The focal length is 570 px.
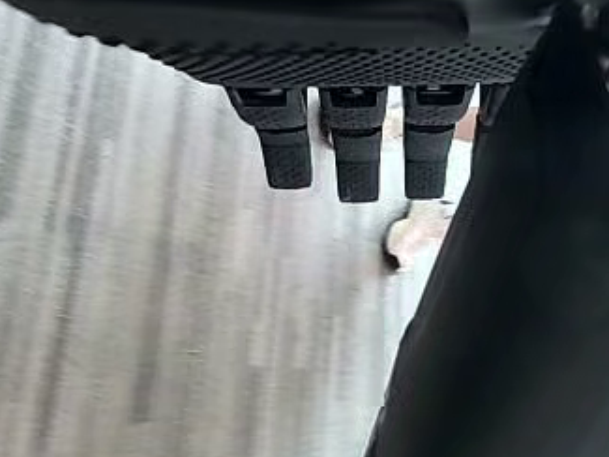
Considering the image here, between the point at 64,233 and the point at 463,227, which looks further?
the point at 64,233

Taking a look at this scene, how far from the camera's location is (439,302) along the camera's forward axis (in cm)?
6.5

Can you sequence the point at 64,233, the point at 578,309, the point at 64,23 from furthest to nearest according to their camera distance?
the point at 64,233, the point at 64,23, the point at 578,309

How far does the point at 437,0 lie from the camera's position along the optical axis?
0.064 m

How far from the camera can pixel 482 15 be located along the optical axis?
64 mm

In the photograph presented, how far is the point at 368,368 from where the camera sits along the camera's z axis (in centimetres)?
118.8

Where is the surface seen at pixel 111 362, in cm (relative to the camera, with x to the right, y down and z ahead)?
(-23.4, 16.4, 75.7)

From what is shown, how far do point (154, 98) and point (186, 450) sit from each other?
1.604ft

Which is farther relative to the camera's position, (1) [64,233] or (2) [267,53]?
(1) [64,233]

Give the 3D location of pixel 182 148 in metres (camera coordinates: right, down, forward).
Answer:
(-0.172, -0.116, 0.842)

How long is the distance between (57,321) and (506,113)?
28.71 inches

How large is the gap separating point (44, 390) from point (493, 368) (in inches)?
28.66

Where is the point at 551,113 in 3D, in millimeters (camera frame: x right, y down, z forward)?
(24, -11, 51)

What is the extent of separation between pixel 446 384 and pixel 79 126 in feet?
2.412

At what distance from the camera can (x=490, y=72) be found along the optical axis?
0.267ft

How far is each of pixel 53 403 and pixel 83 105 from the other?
0.349 m

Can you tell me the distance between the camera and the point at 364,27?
0.229ft

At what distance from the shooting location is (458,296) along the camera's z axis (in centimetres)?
6.2

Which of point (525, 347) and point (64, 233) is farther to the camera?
point (64, 233)

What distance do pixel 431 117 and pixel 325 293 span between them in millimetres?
963

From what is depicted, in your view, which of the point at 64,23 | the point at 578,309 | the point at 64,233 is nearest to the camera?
the point at 578,309

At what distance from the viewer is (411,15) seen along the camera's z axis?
6.7 cm

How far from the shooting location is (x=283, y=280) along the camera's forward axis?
99.6cm
